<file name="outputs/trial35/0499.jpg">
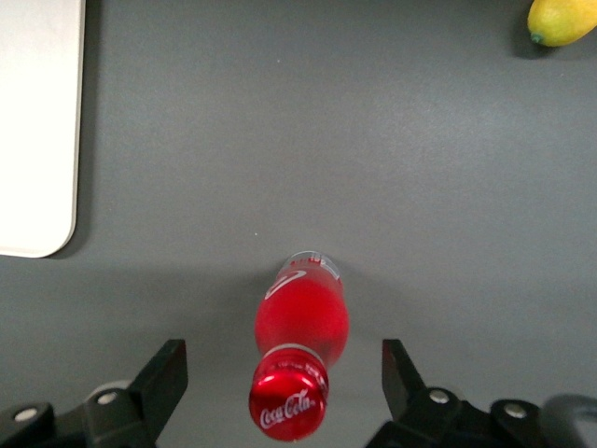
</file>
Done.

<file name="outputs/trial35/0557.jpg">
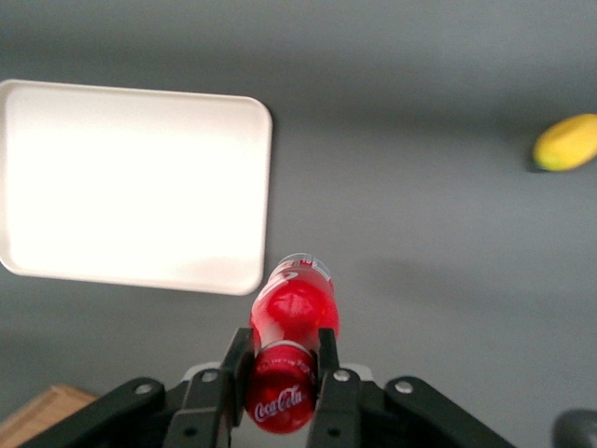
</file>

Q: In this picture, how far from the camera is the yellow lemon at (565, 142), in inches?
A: 17in
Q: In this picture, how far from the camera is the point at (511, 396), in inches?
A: 21in
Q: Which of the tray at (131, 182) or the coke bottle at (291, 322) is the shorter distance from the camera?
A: the coke bottle
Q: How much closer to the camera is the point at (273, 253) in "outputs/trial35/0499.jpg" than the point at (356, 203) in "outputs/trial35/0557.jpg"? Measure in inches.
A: 7in
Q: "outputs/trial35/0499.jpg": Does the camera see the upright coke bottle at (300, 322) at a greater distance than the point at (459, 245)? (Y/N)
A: N
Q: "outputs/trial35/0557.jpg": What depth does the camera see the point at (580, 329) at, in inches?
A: 20in
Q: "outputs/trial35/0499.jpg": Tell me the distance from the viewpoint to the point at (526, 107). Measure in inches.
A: 12in
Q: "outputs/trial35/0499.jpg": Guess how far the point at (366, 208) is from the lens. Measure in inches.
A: 12in
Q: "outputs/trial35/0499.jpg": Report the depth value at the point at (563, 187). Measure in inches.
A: 12in
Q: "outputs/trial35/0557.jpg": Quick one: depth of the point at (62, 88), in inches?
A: 19in
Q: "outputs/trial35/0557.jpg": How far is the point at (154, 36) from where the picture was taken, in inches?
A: 18in
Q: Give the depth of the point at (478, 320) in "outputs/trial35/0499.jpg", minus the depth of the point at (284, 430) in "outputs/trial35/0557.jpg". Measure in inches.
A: 7in
